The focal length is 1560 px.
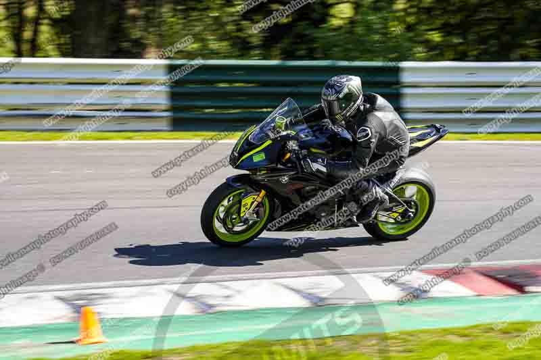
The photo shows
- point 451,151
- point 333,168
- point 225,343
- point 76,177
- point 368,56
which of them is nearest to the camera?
point 225,343

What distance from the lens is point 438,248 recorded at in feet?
53.0

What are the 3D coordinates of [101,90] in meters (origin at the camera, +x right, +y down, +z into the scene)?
(-2.92, -1.55, 26.91)

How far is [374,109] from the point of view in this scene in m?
15.5

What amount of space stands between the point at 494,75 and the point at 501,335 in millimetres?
18117

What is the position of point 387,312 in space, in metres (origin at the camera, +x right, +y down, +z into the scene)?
(0.95, 1.07, 12.62)

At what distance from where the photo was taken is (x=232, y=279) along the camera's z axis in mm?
14031

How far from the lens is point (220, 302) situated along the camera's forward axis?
1296 cm

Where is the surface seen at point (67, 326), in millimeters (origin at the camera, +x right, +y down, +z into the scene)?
(-1536, 1113, 11836)

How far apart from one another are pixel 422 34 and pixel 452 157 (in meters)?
11.4

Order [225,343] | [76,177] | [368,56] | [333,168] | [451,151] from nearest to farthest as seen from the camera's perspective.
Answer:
[225,343] < [333,168] < [76,177] < [451,151] < [368,56]

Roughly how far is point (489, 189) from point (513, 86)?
829 cm

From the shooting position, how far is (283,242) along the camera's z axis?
53.9ft

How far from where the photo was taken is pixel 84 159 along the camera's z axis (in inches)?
909

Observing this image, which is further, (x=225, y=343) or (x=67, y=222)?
(x=67, y=222)

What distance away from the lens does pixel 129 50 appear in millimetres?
36125

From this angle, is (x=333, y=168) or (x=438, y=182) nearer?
(x=333, y=168)

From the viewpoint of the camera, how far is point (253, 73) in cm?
2833

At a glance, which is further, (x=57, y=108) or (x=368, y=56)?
(x=368, y=56)

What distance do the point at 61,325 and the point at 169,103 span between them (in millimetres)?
15709

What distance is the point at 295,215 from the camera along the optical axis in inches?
604

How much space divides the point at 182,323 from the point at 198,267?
2.61 m

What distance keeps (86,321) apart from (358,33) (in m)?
23.2
